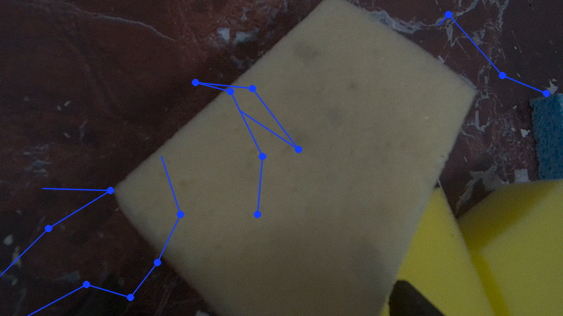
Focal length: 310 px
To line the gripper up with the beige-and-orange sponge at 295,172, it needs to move 14 mm right.
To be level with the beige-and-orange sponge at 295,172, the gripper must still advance 16 mm.
